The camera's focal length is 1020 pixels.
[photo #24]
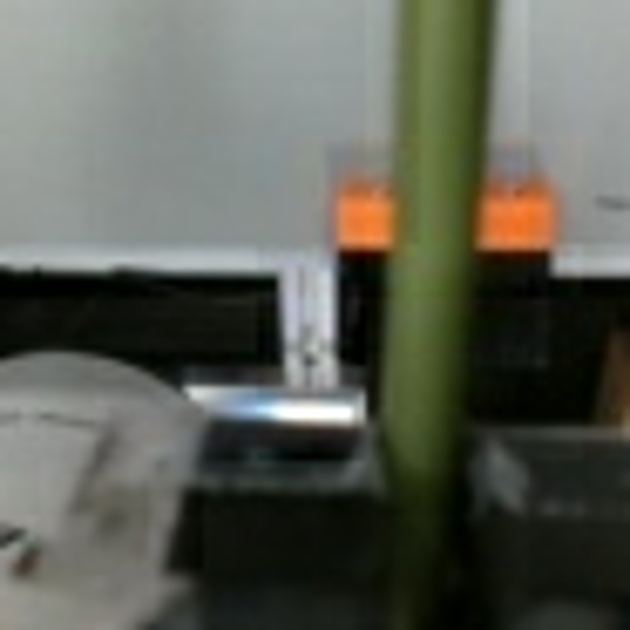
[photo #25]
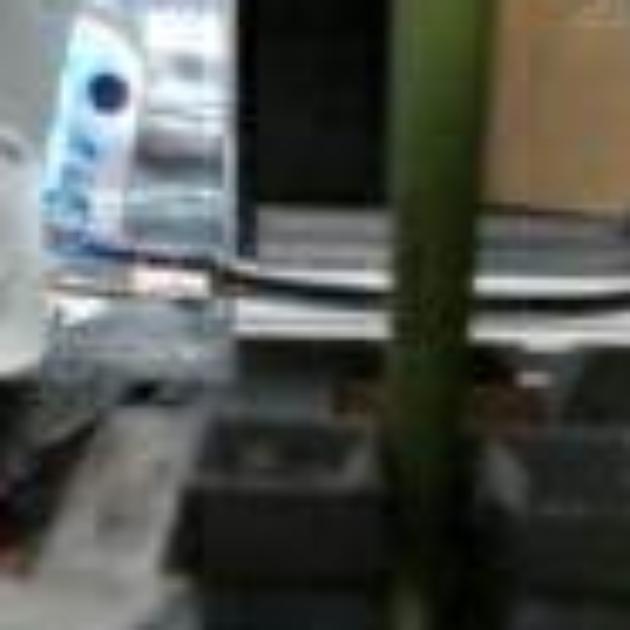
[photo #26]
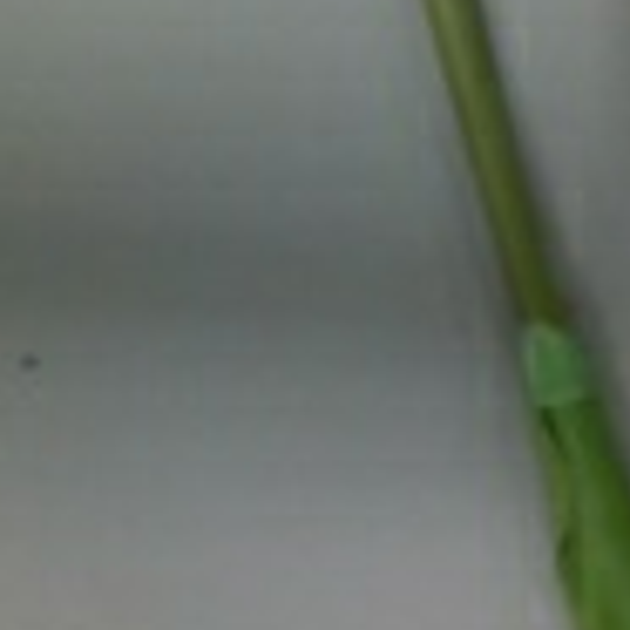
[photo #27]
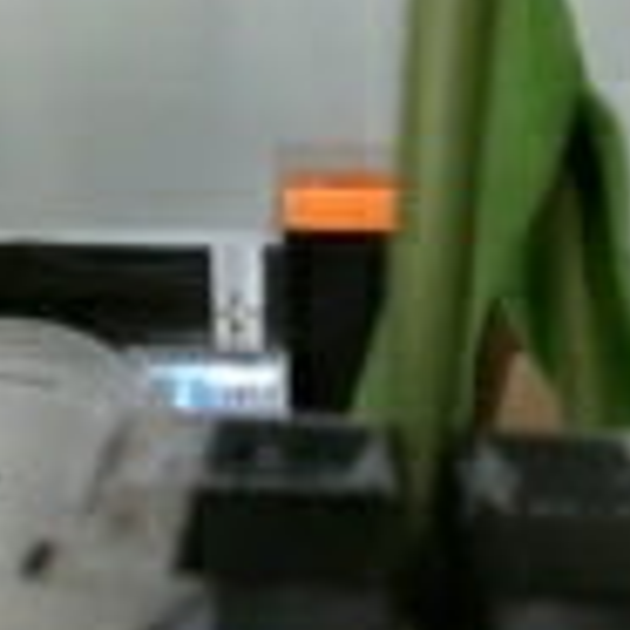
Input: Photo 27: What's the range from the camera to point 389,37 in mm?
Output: 324
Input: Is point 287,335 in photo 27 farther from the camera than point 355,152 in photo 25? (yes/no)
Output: no
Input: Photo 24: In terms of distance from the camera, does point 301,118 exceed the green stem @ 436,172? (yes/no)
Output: yes
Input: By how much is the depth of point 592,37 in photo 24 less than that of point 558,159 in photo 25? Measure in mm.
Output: 884
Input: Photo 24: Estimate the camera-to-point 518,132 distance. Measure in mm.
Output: 275
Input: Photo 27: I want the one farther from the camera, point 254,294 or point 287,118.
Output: point 254,294
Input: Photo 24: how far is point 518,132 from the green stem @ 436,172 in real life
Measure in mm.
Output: 218
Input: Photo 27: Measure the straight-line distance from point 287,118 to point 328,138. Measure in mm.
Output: 15
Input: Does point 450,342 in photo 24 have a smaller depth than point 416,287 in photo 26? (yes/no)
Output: yes
